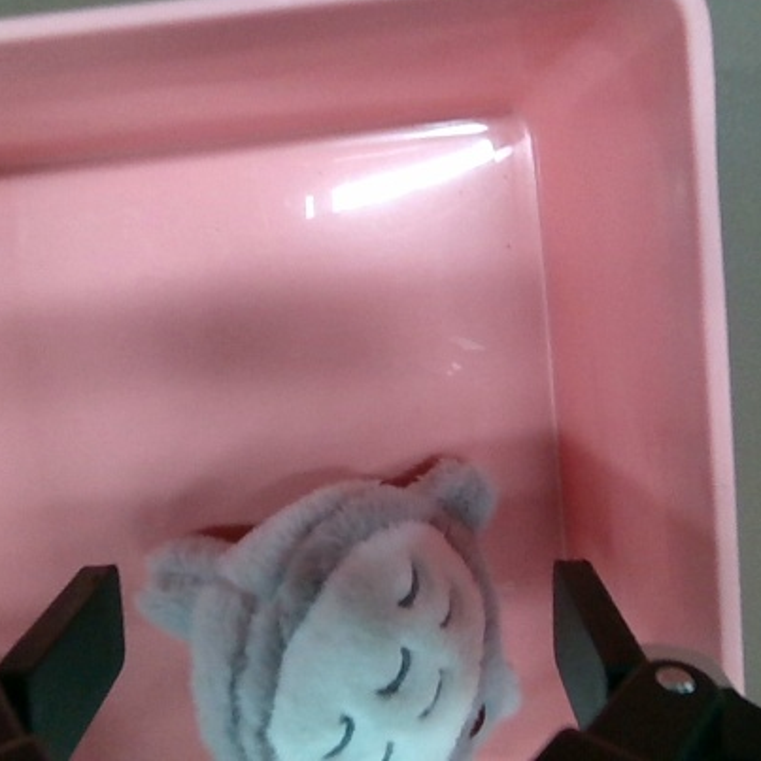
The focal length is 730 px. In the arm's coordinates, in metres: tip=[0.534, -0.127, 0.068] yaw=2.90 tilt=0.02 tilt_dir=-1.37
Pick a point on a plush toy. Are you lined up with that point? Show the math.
Plush toy: pixel (340, 629)
Going straight down, the gripper lands at: (342, 541)
Offset right in the image ≈ 0.000 m
Offset up in the image ≈ -0.014 m
Image right, in the arm's axes = (cos(yaw), sin(yaw)) = (cos(2.90), sin(2.90)) = (-0.971, 0.239)
Image up, in the arm's axes = (-sin(yaw), cos(yaw)) = (-0.239, -0.971)
Move = offset right × image right + offset up × image up = 0.000 × (-0.971, 0.239) + (-0.014) × (-0.239, -0.971) = (0.003, 0.014) m
New position = tip + move = (0.534, -0.127) + (0.003, 0.014) = (0.537, -0.113) m
Length of the move = √(0.003² + 0.014²) = 0.014 m
Lined up (within 0.02 m)? 0.014 < 0.02, so yes
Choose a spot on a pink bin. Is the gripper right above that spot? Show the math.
Pink bin: pixel (136, 274)
Going straight down, the gripper lands at: (342, 541)
Offset right in the image ≈ -0.065 m
Offset up in the image ≈ 0.065 m
Image right, in the arm's axes = (cos(yaw), sin(yaw)) = (cos(2.90), sin(2.90)) = (-0.971, 0.239)
Image up, in the arm's axes = (-sin(yaw), cos(yaw)) = (-0.239, -0.971)
Move = offset right × image right + offset up × image up = -0.065 × (-0.971, 0.239) + 0.065 × (-0.239, -0.971) = (0.048, -0.079) m
New position = tip + move = (0.534, -0.127) + (0.048, -0.079) = (0.582, -0.206) m
Length of the move = √(0.048² + (-0.079)²) = 0.092 m
Lined up (within 0.02 m)? 0.092 ≥ 0.02, so no
